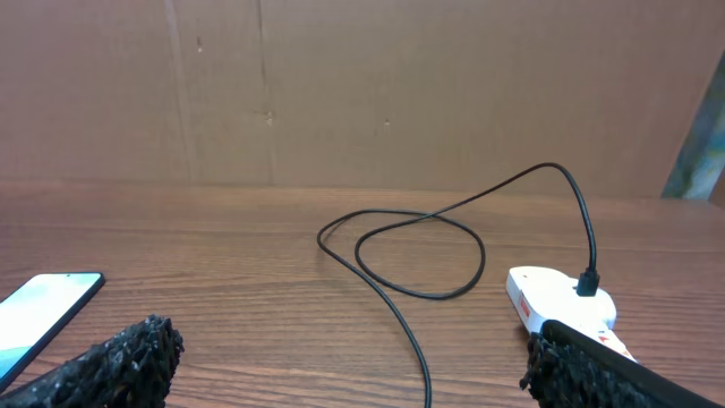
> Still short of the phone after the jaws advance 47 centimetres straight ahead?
no
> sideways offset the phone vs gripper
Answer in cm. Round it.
About 31 centimetres left, I think.
